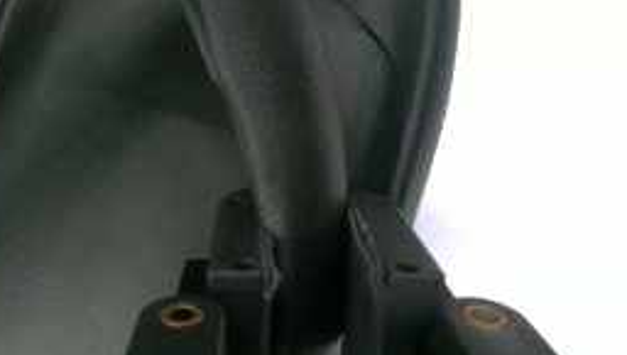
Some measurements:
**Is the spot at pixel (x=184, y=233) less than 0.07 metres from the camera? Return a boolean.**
false

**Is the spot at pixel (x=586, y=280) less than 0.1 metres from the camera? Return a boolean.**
false

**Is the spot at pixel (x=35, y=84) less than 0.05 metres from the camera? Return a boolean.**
false

